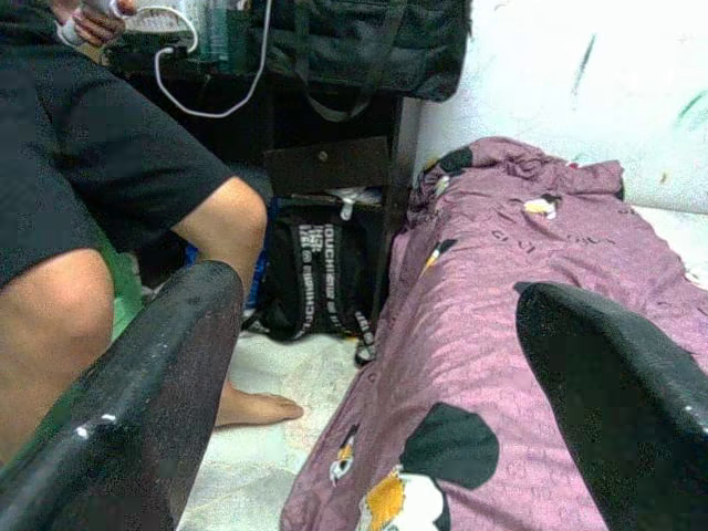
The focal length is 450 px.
<question>Of the spot at pixel (160, 431) and the spot at pixel (657, 108), is the latter farther from the camera? (yes/no)</question>
<answer>Yes.</answer>
<question>Give me the depth of the spot at pixel (55, 230). Give it in cm.</question>
<answer>It's 47.7 centimeters away.</answer>
<question>Which is closest to the camera between the spot at pixel (41, 335) and the spot at pixel (561, 24)?</question>
<answer>The closer one is the spot at pixel (41, 335).</answer>
